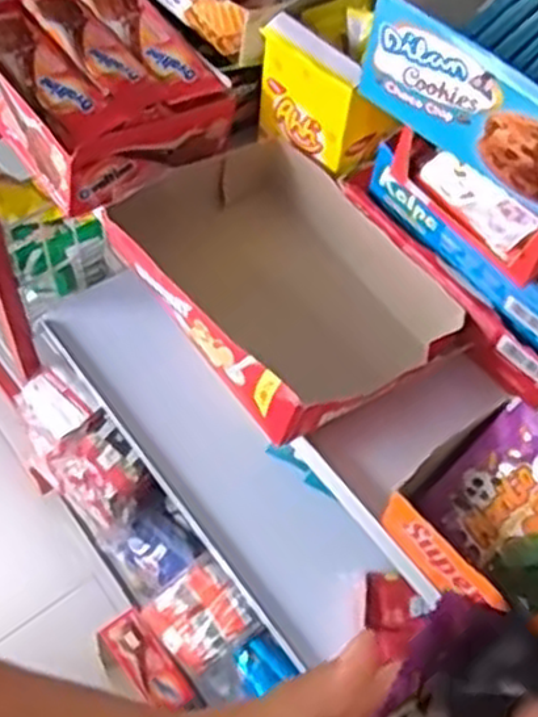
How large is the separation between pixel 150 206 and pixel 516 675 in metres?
0.42

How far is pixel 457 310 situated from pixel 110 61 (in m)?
0.31

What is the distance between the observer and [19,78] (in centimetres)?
64.0

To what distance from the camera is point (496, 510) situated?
0.54 meters

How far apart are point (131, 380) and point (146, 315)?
9.4 centimetres

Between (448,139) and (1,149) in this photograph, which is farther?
(1,149)

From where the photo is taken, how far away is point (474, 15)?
1.756ft

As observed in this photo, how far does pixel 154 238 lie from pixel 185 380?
0.57 meters

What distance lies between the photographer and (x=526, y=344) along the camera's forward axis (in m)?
0.58

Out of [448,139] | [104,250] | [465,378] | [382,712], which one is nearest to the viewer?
[382,712]

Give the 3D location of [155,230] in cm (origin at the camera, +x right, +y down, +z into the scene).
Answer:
(-8.2, -9.2, 63.5)

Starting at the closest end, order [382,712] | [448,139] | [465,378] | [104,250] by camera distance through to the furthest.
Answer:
[382,712]
[448,139]
[465,378]
[104,250]

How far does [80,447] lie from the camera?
46.41 inches

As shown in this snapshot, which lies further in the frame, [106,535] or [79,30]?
[106,535]

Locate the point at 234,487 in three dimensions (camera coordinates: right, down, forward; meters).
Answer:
(-0.047, 0.171, 1.216)

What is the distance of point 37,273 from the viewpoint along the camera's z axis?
1.12 metres

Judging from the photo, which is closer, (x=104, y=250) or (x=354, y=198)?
(x=354, y=198)

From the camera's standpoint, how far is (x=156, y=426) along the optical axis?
1.22 meters

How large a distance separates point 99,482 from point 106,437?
0.06 m

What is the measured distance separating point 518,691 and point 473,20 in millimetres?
392

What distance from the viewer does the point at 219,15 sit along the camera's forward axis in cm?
64.6

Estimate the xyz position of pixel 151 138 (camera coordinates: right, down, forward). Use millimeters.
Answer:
(-86, -161, 641)

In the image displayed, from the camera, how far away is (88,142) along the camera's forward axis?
24.29 inches
